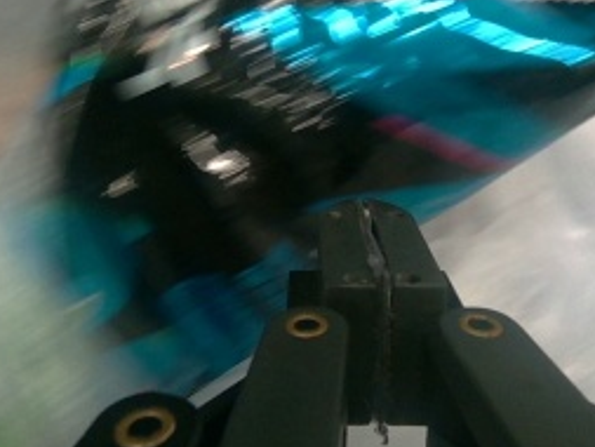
Q1. Tell me by how much the spot at pixel (x=546, y=323) is farther from the camera than the spot at pixel (x=344, y=243). Tell me briefly.
A1. Looks like 2.3 inches.

Q2. please estimate depth for the spot at pixel (x=325, y=219)
Tell me briefly.
A2. Depth: 4.0 inches.

Q3. What is the depth value of the spot at pixel (x=546, y=276)? Tell me briefly.
A3. That's 6.0 inches.

Q4. From this vantage point, how far off is the spot at pixel (x=358, y=354)? Tell me briefly.
A4. I'd say 3.1 inches.

